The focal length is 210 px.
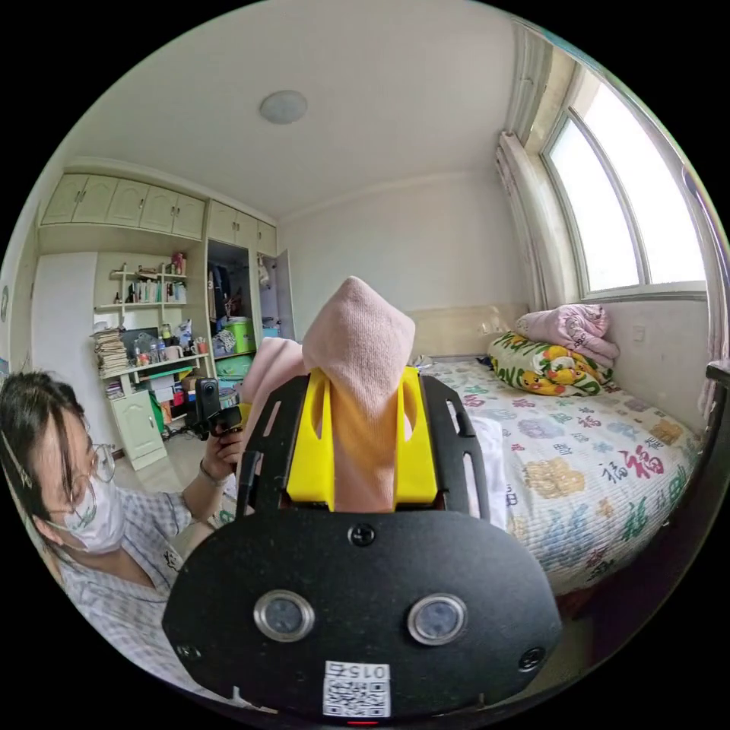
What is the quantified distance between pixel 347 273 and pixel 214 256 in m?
2.082

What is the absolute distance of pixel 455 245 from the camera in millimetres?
2490

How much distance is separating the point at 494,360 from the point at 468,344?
0.860 meters

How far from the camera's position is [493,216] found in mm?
2209

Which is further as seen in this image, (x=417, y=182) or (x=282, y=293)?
(x=282, y=293)

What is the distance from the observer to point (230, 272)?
2.773 metres

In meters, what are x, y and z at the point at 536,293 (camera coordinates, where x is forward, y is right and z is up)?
(1.914, 2.024, 0.883)

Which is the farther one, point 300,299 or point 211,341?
point 300,299

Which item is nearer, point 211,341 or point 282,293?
point 211,341

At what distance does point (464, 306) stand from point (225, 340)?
336.9cm

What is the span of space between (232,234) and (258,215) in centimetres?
73.1

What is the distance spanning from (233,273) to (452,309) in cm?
339.3

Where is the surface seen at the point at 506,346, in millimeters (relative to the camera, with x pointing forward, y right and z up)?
(1767, 1372, 219)

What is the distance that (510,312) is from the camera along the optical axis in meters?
2.447

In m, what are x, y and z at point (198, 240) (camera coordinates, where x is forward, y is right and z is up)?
(2.018, -2.233, 1.727)

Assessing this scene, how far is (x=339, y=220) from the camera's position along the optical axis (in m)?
2.894

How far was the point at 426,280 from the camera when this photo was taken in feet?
8.915

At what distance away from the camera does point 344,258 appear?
9.825 ft

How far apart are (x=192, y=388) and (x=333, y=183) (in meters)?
3.492

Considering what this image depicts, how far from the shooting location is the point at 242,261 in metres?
2.843

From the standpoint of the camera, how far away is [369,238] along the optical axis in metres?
2.825
